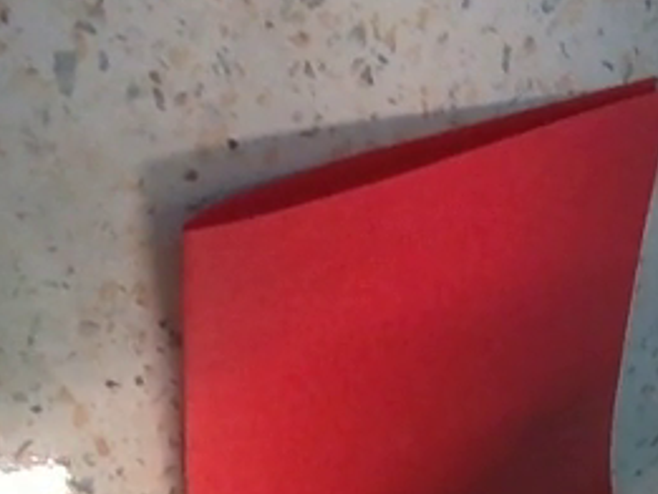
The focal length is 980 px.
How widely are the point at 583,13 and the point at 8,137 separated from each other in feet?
0.287

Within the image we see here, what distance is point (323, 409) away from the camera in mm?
136

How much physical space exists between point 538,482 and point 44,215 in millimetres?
113

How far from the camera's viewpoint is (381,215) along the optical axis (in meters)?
0.131

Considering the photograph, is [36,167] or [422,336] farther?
[422,336]

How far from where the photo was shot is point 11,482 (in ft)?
0.356

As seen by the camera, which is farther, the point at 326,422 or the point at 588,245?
the point at 588,245

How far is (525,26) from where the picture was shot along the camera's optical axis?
0.140 meters

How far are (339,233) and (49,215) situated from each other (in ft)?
0.130

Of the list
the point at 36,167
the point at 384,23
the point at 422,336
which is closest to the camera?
the point at 36,167

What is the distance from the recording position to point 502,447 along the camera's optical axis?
6.59 inches

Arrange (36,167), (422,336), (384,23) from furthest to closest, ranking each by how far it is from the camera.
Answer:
(422,336), (384,23), (36,167)

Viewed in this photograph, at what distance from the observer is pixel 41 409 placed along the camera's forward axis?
0.355ft

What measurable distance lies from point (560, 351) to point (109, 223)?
0.090 m

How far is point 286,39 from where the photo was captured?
0.376 ft

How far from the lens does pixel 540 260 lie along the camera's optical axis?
15.5 centimetres

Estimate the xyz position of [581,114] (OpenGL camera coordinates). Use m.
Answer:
(0.037, 0.019, -0.151)

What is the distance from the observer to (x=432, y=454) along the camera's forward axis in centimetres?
15.5

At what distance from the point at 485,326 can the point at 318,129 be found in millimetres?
47

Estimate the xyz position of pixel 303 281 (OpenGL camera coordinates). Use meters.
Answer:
(-0.003, -0.004, -0.126)

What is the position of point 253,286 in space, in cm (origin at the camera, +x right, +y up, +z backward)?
(-0.9, -0.5, -12.1)

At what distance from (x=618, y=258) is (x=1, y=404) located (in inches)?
4.25

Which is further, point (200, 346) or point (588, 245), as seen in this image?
point (588, 245)
